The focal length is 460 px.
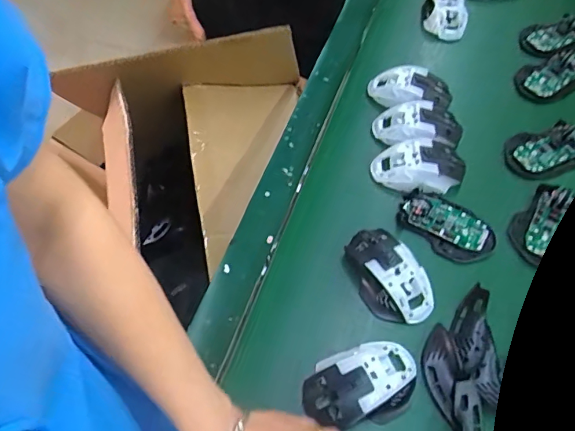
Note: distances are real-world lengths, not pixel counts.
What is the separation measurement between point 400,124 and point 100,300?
0.437m

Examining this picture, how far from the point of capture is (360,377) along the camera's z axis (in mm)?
439

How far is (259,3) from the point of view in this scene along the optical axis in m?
1.078

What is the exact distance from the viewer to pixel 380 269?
19.56 inches

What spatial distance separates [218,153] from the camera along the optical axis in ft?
2.196

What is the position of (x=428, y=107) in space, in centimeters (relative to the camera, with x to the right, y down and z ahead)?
(18.9, -14.5, 62.0)

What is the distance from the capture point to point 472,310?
49.7 cm

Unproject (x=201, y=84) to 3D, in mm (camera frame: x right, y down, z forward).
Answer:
(-125, -190, 667)

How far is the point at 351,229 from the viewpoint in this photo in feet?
2.035

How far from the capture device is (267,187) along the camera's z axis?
59.0cm

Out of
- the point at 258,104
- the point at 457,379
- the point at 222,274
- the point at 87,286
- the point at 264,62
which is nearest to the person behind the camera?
the point at 87,286

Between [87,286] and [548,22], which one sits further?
[548,22]

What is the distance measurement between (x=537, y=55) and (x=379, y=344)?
0.527 meters

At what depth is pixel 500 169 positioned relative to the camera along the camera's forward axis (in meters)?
0.618

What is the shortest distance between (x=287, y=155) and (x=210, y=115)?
146 mm

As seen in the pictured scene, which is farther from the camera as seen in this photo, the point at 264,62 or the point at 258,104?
the point at 258,104

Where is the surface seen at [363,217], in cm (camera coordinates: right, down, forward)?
(10.1, 0.2, 61.6)

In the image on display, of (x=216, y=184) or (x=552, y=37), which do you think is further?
(x=552, y=37)

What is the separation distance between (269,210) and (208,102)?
213 mm

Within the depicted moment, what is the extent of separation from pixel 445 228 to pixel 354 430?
0.251 meters

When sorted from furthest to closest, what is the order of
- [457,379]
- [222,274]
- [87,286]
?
[222,274] → [457,379] → [87,286]

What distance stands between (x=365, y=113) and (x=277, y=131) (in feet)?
0.442

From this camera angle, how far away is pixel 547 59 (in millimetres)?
697
